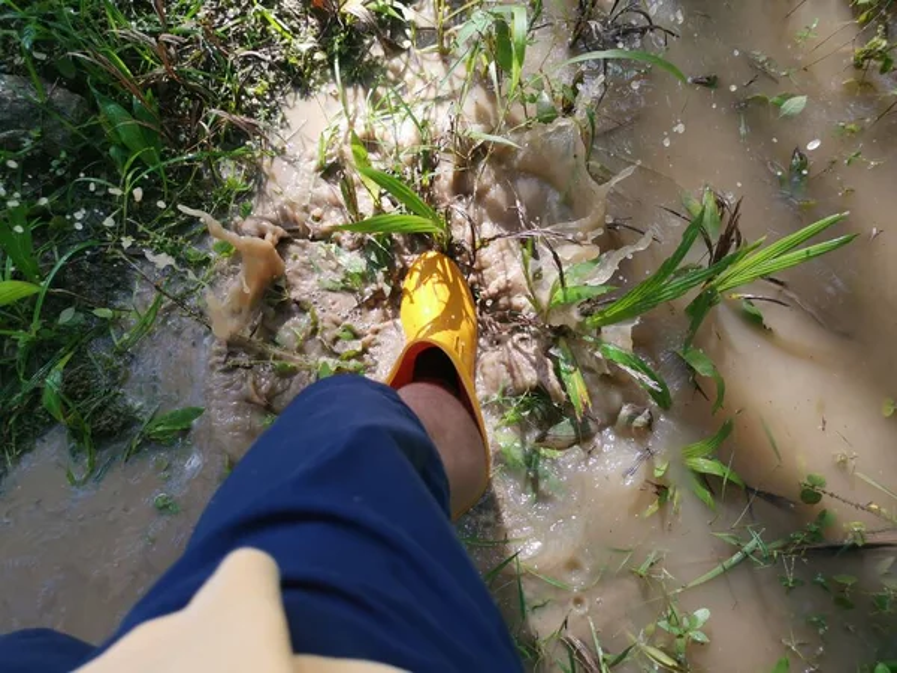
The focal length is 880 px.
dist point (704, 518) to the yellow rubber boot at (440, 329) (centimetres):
34.8
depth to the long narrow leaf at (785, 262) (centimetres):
87.9
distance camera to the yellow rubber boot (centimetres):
95.7
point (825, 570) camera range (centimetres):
92.7
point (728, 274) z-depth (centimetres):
90.4
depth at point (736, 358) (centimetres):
99.5
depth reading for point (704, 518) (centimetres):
94.5
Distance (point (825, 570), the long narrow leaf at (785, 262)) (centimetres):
32.9
